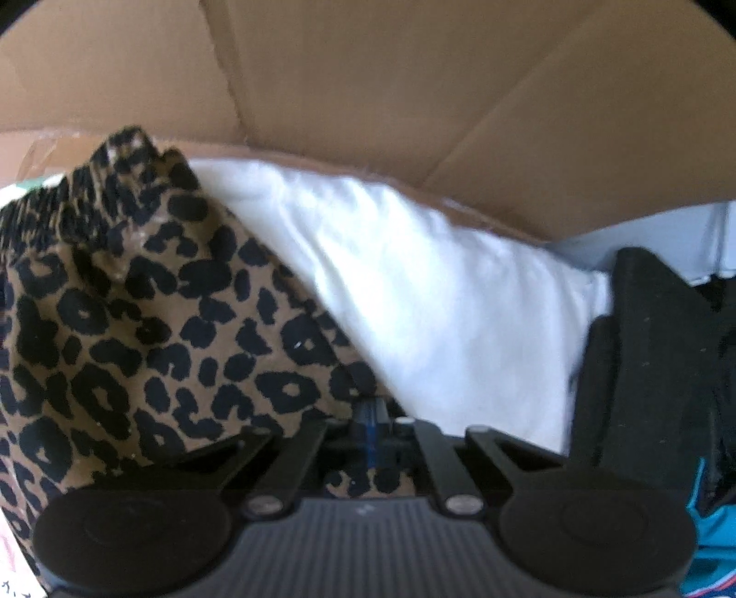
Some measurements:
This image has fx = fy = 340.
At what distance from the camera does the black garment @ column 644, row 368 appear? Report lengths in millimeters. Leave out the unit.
157
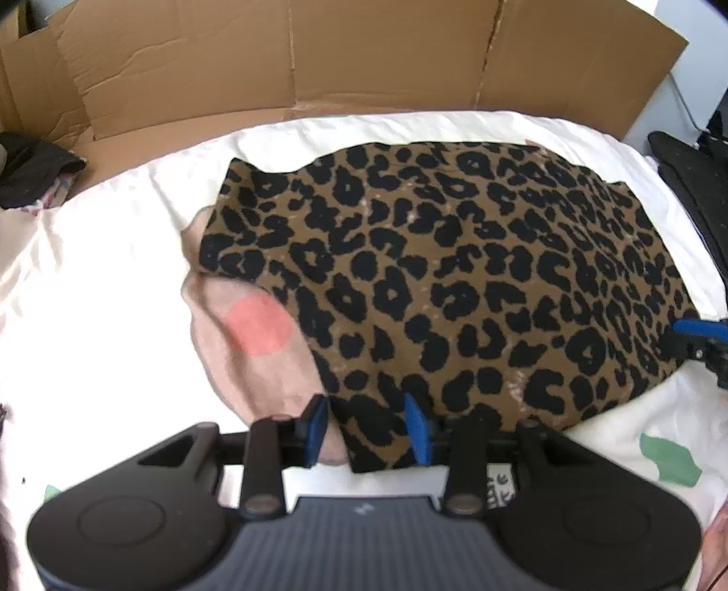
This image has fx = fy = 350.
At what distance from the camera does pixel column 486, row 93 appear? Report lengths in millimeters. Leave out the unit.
328
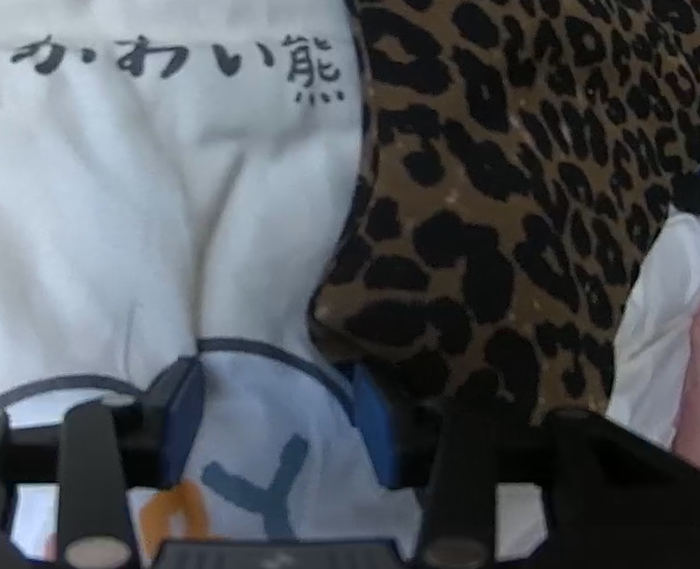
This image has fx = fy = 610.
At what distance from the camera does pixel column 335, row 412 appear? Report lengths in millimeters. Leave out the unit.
189
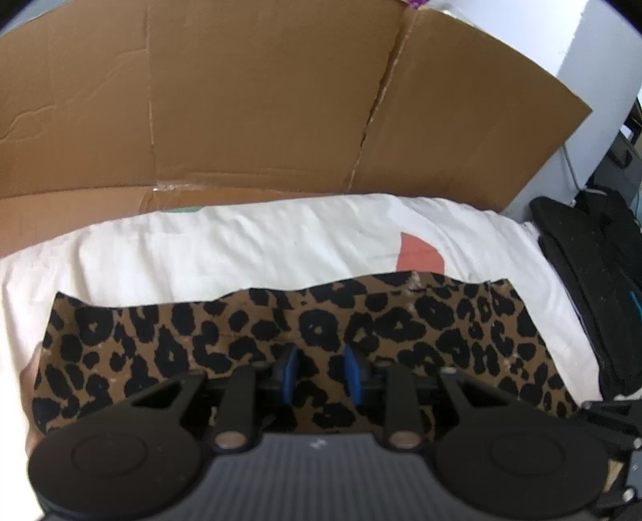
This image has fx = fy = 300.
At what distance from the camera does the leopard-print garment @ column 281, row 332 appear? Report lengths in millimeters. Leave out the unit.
152
